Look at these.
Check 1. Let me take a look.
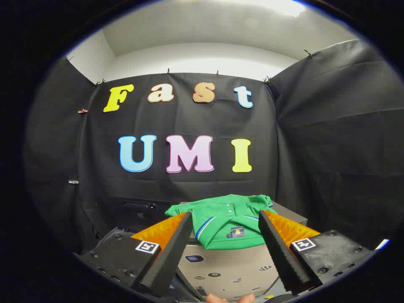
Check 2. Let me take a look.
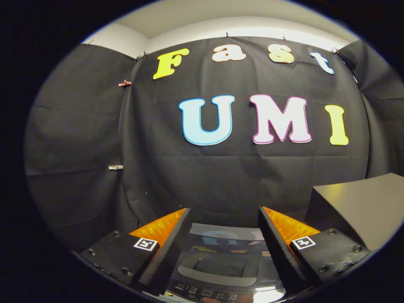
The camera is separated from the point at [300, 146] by 513 mm.
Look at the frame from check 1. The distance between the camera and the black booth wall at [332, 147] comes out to 546 mm.
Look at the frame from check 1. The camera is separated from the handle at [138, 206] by 561 mm.
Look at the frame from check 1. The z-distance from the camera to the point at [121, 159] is 981 mm.
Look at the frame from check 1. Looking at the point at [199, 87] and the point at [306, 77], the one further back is the point at [199, 87].
